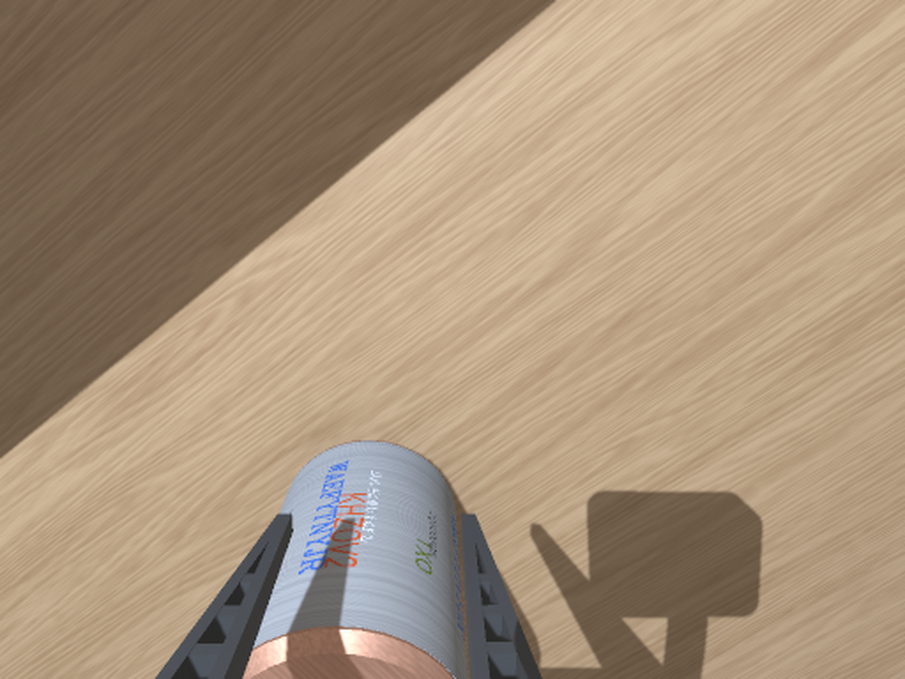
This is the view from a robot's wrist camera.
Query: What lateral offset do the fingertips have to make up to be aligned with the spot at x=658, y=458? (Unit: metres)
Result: Estimate: 0.113 metres to the right.
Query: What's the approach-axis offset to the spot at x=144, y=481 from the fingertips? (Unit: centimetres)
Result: That'd be 9.3 centimetres.
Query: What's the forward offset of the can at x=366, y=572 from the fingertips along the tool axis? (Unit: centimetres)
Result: It's 0.9 centimetres.
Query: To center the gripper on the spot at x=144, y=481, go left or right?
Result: I'm going with left.
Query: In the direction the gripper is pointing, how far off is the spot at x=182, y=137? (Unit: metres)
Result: Approximately 0.089 metres.
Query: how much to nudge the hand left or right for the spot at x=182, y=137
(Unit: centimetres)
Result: It comes to 7.3 centimetres to the left.
